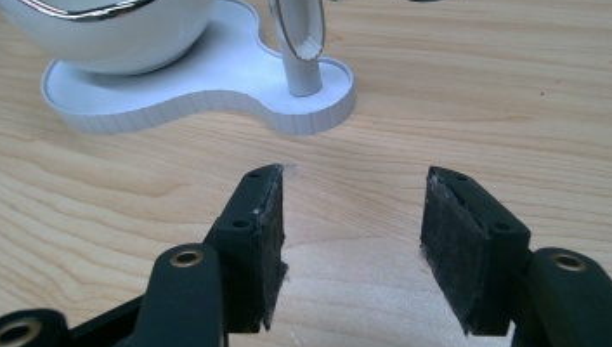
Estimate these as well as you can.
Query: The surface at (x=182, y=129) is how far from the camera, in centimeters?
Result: 24.3 cm
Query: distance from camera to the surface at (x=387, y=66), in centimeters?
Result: 25.0 cm
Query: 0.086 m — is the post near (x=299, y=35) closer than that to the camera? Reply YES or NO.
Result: NO
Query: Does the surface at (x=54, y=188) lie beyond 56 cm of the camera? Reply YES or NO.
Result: NO
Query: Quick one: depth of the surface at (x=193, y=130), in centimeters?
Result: 23.9 cm
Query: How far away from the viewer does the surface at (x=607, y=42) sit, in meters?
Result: 0.228 m
